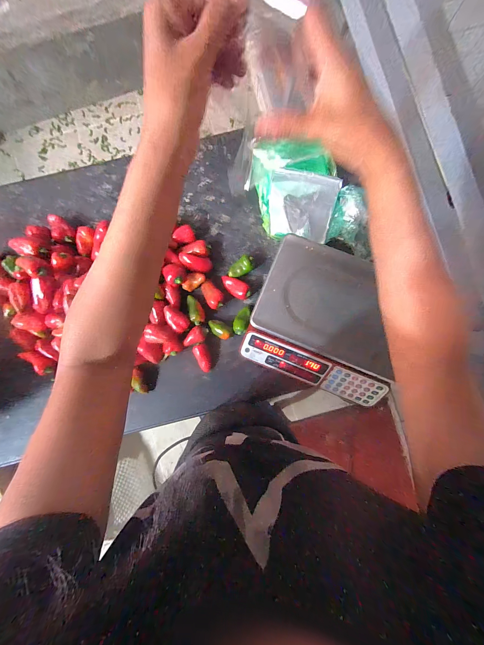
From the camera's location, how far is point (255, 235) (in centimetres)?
65.0

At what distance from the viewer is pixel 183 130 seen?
0.625 ft

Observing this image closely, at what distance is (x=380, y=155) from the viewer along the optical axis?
205mm

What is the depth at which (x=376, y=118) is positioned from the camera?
0.631 feet

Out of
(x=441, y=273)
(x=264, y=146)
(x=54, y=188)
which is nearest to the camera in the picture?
(x=441, y=273)

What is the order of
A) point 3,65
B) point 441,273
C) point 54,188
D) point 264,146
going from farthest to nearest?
point 3,65 → point 54,188 → point 264,146 → point 441,273

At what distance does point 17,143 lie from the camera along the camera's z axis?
1.433 m

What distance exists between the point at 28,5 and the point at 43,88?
30.5 cm

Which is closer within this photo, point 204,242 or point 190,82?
point 190,82

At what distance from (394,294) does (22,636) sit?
402mm

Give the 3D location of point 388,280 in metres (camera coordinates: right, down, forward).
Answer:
(0.164, -0.047, 0.262)

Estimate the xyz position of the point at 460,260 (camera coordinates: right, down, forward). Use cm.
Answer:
(45.2, -12.9, 48.5)

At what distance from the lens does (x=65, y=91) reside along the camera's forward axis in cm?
135.3

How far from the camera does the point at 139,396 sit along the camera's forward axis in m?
0.604

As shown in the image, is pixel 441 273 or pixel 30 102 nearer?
pixel 441 273

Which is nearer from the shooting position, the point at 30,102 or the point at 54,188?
the point at 54,188

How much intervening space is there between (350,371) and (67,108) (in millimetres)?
2103

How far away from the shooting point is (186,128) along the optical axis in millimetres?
192

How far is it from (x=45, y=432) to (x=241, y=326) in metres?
0.441

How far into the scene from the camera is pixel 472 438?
215mm

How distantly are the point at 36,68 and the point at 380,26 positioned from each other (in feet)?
5.568

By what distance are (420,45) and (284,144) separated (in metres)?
0.283

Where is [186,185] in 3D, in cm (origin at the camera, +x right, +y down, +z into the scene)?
(-15.4, -38.2, 65.5)
